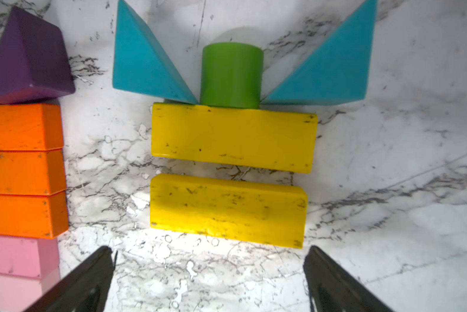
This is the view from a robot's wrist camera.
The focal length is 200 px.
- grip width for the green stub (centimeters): 3.3
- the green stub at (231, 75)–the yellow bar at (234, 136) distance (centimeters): 3.0
